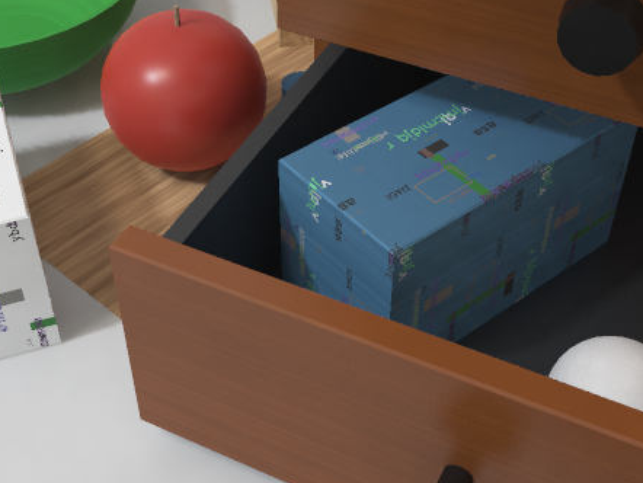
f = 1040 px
farther from camera: the point at (140, 85) than the point at (470, 175)? Write 1 for yes and 0 for no.
1

Find the distance between the point at (140, 85) and the point at (37, 261). (Unit: centimeters) Just the number.
10.5

Can you tell how far the point at (37, 261) is from the camera in centimeters? Just the number.
40.2

Which lies at a shorter distance from the camera: the point at (349, 264) or the point at (582, 474)?
point at (582, 474)

